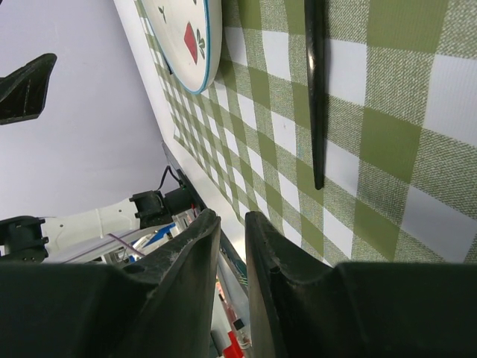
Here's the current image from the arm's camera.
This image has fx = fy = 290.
Q: lateral offset of the plate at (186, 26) from the end effector's fingertips. I need it in centimetres.

4.2 centimeters to the left, more or less.

How far must the end effector move forward until its tips are level with the plate, in centimetres?

About 18.0 centimeters along the axis.

